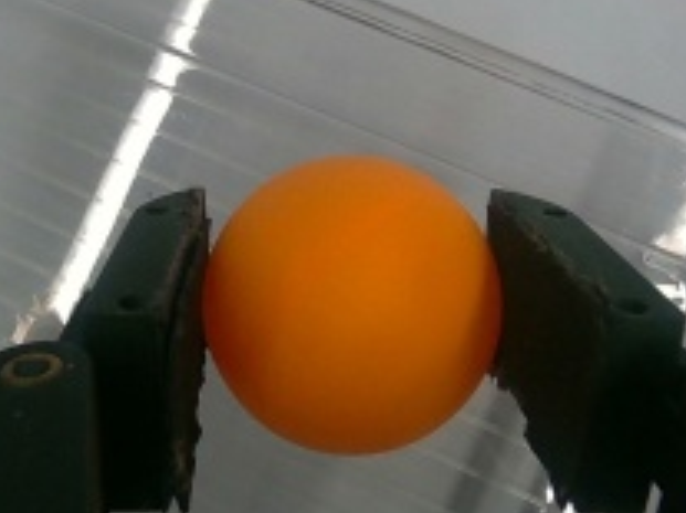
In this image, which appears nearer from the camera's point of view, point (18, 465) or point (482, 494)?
point (18, 465)

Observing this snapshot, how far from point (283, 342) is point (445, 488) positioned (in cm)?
10.8

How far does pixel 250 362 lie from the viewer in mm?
75

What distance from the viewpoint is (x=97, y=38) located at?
170 mm

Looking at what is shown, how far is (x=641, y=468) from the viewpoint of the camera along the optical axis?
7.6cm

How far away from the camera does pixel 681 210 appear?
6.49 inches

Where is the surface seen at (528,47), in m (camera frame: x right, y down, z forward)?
(0.042, -0.048, 0.166)

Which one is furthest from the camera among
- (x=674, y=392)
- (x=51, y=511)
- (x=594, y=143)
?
(x=594, y=143)

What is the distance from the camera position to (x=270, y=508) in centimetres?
17.0

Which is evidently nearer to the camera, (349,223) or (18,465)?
(18,465)

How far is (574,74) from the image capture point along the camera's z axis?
16.5 cm

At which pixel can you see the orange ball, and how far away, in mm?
(352, 302), 72 mm

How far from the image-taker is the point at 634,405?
0.073 metres

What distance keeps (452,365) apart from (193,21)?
0.123 m

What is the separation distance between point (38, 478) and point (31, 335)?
134 mm

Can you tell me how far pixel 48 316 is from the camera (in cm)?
17.1

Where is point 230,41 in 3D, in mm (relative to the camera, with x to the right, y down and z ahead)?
(-27, -52, 168)

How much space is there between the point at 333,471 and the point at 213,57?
0.101m
